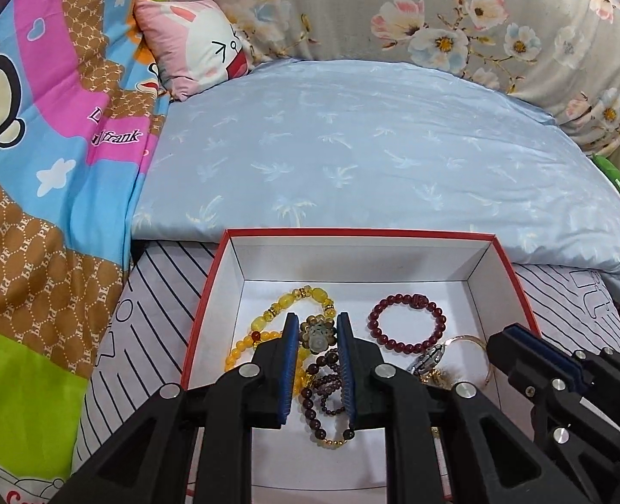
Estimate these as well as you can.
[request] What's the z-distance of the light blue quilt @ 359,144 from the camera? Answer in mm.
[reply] The depth is 344 mm.
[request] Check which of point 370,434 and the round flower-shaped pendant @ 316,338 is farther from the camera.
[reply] I'd go with point 370,434.
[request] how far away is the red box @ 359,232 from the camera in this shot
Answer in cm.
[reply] Roughly 20 cm.
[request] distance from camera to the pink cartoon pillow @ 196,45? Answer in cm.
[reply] The camera is 49 cm from the pink cartoon pillow @ 196,45.
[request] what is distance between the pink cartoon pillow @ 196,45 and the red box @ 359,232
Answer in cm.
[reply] Best guess: 69 cm.
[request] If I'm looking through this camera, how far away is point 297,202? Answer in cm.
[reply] Roughly 26 cm.
